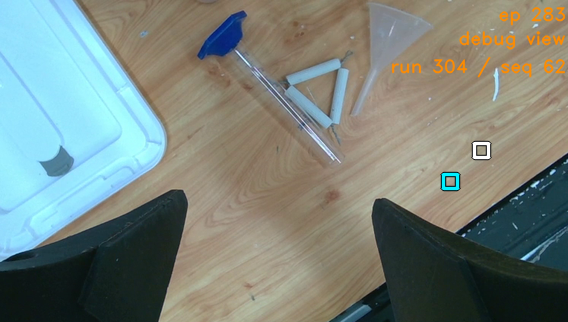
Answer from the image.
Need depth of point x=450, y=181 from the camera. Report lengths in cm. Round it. Approx. 35 centimetres.
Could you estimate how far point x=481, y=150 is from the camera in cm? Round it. Approx. 35 centimetres.
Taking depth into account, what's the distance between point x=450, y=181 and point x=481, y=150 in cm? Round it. Approx. 5 centimetres.
